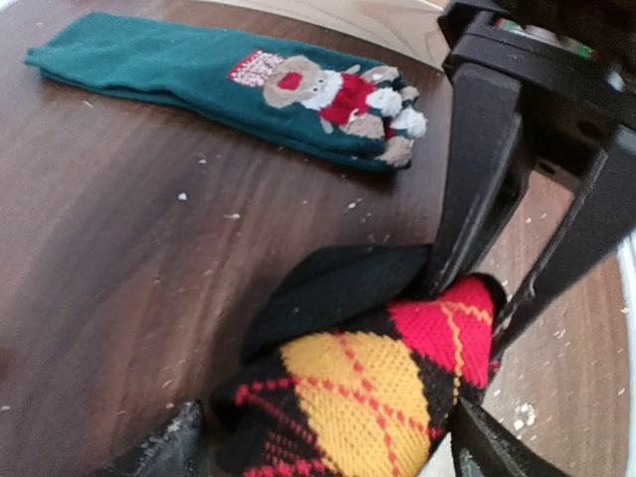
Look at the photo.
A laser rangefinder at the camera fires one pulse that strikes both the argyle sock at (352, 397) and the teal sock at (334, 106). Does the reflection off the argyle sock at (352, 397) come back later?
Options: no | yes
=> no
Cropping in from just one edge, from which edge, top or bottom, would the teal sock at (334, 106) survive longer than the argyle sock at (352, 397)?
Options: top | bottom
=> bottom
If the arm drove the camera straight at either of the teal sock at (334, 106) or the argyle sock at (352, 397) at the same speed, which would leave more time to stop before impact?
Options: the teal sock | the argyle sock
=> the teal sock
